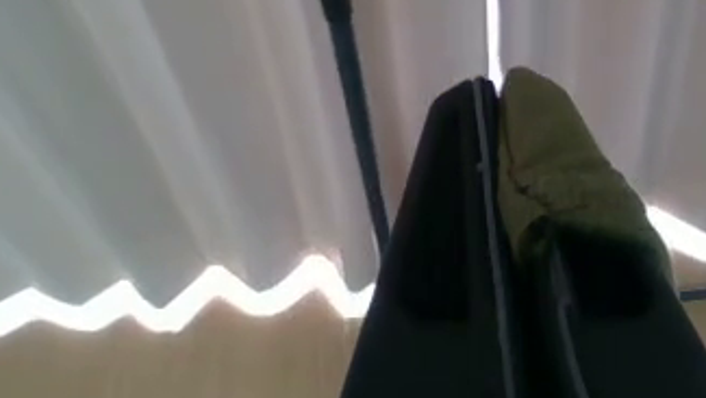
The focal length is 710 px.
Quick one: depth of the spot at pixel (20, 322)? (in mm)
1400 millimetres

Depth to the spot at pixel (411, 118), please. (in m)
1.016 metres

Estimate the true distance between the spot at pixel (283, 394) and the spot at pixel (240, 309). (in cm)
18.7 centimetres

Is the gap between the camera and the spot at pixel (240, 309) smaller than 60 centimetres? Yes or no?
No

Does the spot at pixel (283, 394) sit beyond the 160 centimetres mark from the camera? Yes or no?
No

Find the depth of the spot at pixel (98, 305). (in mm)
1352 millimetres

